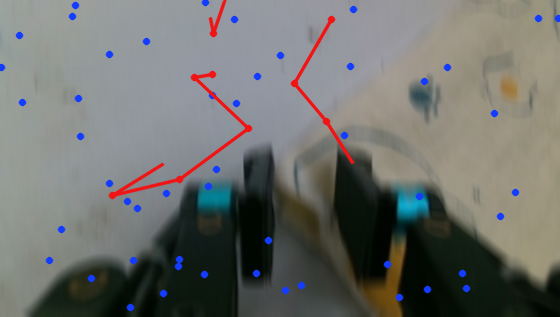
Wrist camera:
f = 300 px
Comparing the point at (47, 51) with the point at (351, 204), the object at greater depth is the point at (47, 51).
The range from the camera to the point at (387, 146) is 11 centimeters.
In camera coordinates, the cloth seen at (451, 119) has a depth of 13 centimeters.
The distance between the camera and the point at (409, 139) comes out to 12 centimeters.
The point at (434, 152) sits 12 centimeters from the camera.
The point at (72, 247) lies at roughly 10 centimeters from the camera.
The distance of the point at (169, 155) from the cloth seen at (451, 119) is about 12 centimeters.
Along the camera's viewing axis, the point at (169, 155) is 11 centimeters out.
